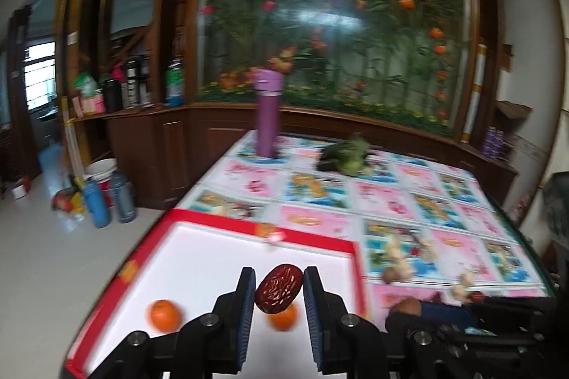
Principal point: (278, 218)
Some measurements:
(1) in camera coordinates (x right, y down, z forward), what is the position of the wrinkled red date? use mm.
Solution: (1, 37, 117)
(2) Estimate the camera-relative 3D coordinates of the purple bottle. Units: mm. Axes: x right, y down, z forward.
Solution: (-25, -242, 544)
